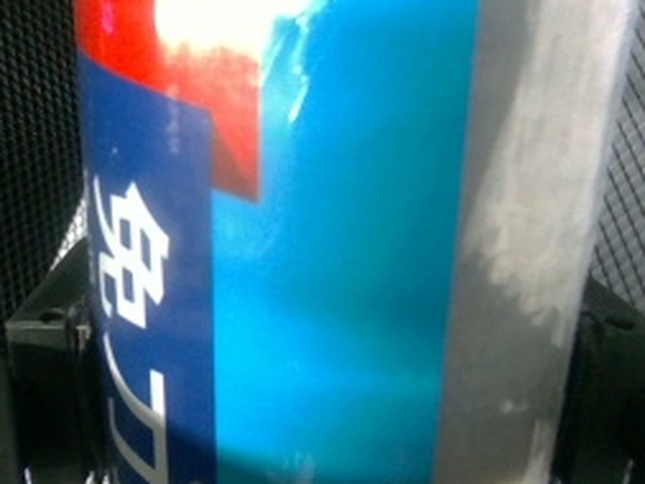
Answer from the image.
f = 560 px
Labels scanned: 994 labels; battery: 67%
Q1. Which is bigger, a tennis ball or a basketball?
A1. A basketball is bigger than a tennis ball.

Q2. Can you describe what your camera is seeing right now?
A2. A packaged item fills most of my view, with bands of dark blue, bright blue and grey, a red patch near the top, and white characters on the left. Dark parts sit at the lower left and right, and there is black mesh behind. Strong light is glaring off the top of the packaging.

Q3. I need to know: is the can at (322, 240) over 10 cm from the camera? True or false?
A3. false

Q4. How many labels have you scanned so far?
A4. I've scanned 994 labels so far.

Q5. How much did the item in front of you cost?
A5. I can't tell its price.

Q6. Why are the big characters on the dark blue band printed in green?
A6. They're white, not green.

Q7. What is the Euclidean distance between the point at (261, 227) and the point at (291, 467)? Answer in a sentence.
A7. The distance separating the point at (261, 227) and the point at (291, 467) is roughly 2.4 cm.

